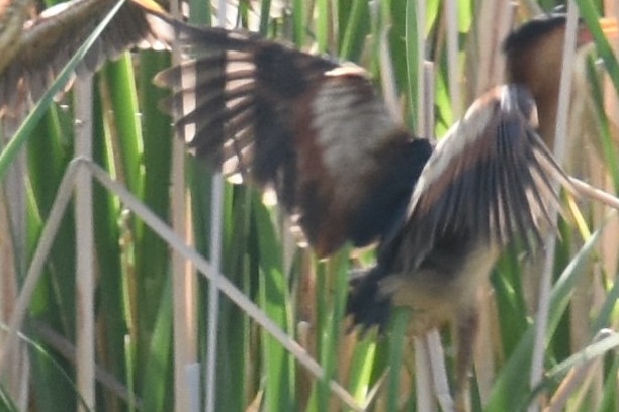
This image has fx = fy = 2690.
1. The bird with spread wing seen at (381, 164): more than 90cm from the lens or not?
Yes.
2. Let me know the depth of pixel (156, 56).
149cm.
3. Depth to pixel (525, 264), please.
151cm.
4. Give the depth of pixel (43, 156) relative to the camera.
145cm.
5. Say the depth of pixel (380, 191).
149cm.
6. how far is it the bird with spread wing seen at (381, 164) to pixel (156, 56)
14cm.
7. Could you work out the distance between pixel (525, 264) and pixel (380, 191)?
9cm.
